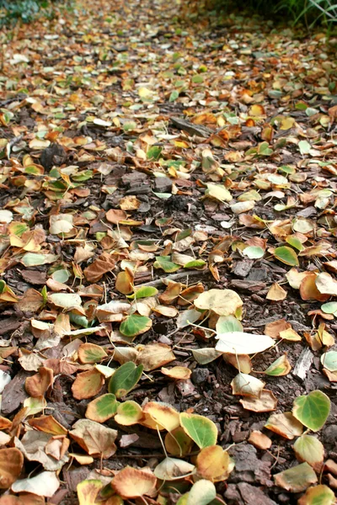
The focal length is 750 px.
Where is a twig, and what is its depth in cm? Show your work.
Position in the image: (173, 278)
Endpoints: (137, 287), (209, 269)
Apparent size = sqrt((209 - 137)**2 + (287 - 269)**2) = 74 px
Physical size ~ 10.5 cm
Distance from the camera = focal length * physical size / apparent size = 750 * 10.5 / 74 = 106.4 cm
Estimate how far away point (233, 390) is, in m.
0.885
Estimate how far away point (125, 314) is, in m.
1.004
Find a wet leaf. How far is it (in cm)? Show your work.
Position in the image: (243, 342)
Endpoints: (217, 342), (274, 342)
Apparent size = 274 - 217 = 57 px
Physical size ~ 7.0 cm
Distance from the camera = focal length * physical size / apparent size = 750 * 7.0 / 57 = 92.1 cm
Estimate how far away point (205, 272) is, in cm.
108.0
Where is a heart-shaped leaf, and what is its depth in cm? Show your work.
Position in the image: (133, 482)
Endpoints: (111, 483), (156, 481)
Apparent size = sqrt((156 - 111)**2 + (483 - 481)**2) = 45 px
Physical size ~ 4.7 cm
Distance from the camera = focal length * physical size / apparent size = 750 * 4.7 / 45 = 78.3 cm
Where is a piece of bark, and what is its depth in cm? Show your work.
Position in the image: (191, 128)
Endpoints: (171, 120), (211, 134)
Apparent size = sqrt((211 - 171)**2 + (134 - 120)**2) = 42 px
Physical size ~ 8.9 cm
Distance from the camera = focal length * physical size / apparent size = 750 * 8.9 / 42 = 158.9 cm
